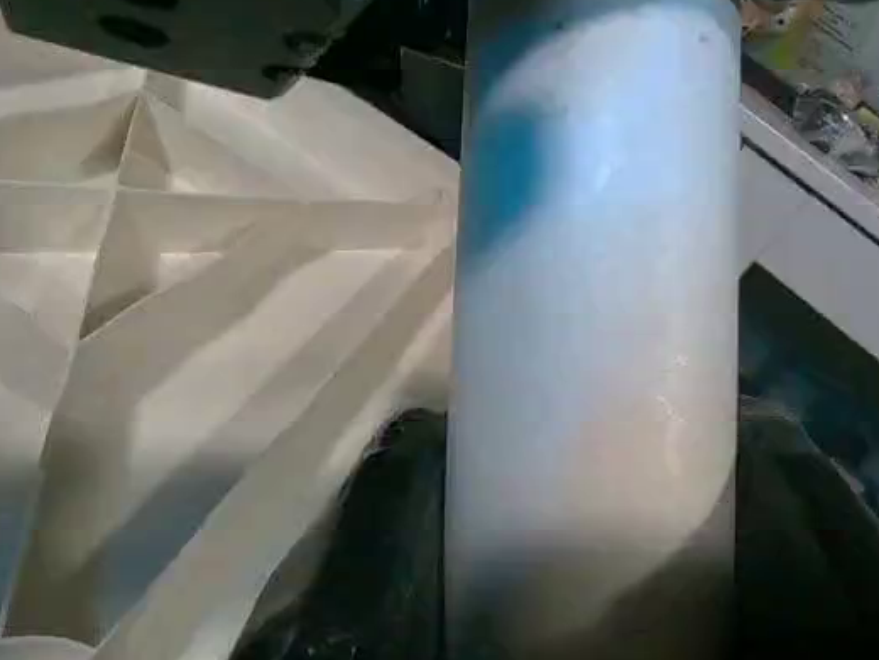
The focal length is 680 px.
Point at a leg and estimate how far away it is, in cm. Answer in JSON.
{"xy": [594, 351], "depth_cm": 7.8}
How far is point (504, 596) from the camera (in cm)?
7.8
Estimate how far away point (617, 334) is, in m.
0.08
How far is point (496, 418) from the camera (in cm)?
8.2
